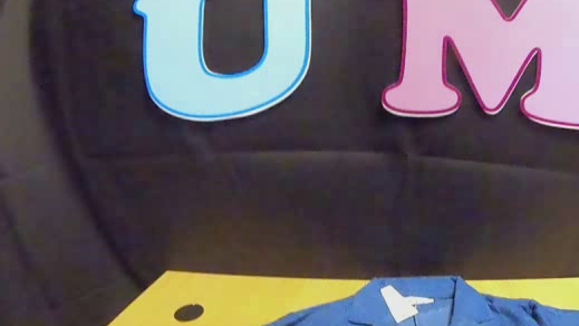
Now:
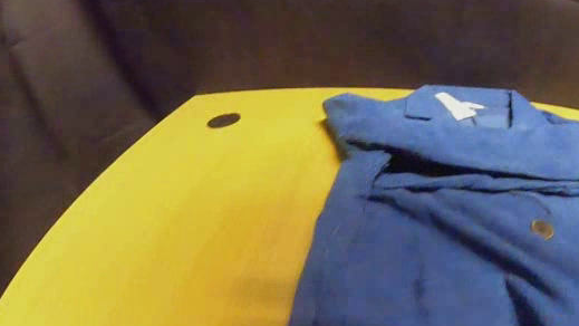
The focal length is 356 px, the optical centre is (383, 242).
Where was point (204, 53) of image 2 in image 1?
[170, 229]
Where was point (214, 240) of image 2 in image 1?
out of view
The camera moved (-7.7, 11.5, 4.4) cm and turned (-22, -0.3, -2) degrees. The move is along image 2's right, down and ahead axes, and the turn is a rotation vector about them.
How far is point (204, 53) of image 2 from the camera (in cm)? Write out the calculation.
In image 1: (170, 229)
Lens distortion: too large to triangulate
Estimated depth ≈ 47.2 cm
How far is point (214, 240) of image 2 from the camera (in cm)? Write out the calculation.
In image 1: out of view, so can't triangulate
Estimated depth ≈ 26.8 cm
